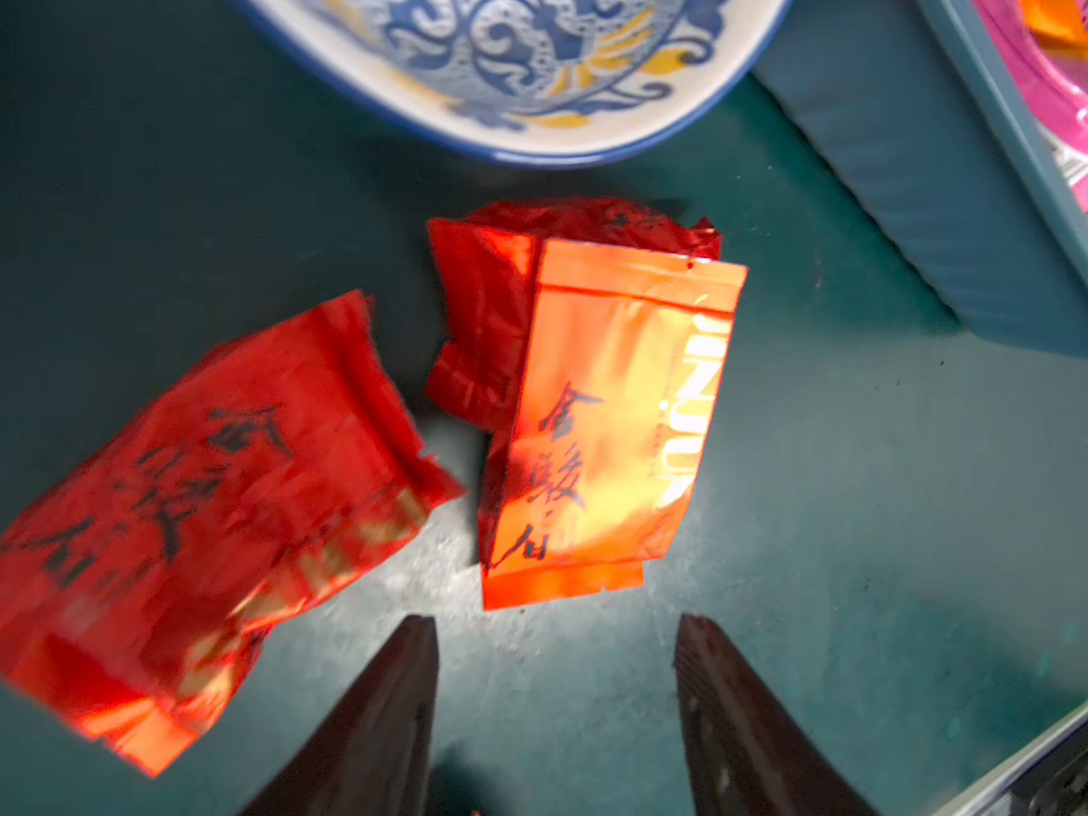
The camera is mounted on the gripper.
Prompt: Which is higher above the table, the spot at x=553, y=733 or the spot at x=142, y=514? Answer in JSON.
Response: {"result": "spot at x=142, y=514"}

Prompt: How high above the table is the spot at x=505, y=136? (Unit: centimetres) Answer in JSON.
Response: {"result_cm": 5.1}

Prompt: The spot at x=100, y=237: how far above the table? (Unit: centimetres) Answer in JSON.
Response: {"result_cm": 0.0}

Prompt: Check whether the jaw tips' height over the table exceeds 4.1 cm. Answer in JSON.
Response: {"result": true}

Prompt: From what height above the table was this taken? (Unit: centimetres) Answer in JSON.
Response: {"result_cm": 13.4}

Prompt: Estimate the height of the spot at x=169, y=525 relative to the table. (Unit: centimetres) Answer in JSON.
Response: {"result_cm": 2.6}

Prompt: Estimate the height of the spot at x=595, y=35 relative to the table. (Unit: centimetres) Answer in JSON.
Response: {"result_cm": 1.7}

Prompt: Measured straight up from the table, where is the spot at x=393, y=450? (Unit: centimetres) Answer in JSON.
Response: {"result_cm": 2.1}

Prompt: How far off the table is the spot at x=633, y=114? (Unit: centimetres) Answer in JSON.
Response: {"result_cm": 4.9}

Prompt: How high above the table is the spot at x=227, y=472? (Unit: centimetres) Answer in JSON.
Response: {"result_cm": 2.2}

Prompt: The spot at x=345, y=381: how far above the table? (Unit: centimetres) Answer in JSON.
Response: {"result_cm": 2.0}

